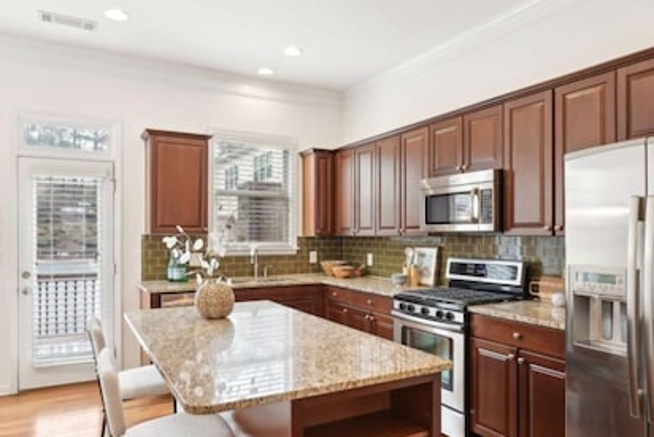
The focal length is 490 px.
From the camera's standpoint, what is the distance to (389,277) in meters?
5.07

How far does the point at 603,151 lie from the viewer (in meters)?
2.22

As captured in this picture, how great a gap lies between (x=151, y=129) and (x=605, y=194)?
153 inches

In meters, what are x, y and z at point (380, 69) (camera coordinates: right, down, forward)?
(0.54, -1.51, 5.04)

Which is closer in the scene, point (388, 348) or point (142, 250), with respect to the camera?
point (388, 348)

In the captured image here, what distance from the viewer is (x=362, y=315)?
167 inches

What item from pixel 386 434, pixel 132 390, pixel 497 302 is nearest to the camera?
pixel 386 434

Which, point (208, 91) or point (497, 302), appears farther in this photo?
point (208, 91)

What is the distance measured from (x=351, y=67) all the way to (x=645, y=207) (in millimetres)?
3523

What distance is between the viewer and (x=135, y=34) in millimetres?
4210

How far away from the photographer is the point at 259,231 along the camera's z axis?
544cm

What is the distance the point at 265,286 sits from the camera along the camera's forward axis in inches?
182

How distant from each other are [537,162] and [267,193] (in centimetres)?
310

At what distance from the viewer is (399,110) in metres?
5.01

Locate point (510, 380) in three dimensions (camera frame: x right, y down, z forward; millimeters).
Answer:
(1068, 945, 2813)

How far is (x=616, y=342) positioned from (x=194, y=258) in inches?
143

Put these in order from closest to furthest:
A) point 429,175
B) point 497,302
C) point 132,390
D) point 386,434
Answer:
1. point 386,434
2. point 132,390
3. point 497,302
4. point 429,175

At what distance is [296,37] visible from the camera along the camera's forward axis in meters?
4.22

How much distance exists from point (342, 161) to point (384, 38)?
1477mm

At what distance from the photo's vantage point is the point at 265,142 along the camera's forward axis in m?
5.45

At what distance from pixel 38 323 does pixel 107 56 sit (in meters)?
2.51

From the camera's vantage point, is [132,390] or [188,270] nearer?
[132,390]

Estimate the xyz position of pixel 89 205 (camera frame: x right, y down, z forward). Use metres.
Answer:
(-2.21, -0.11, 4.63)
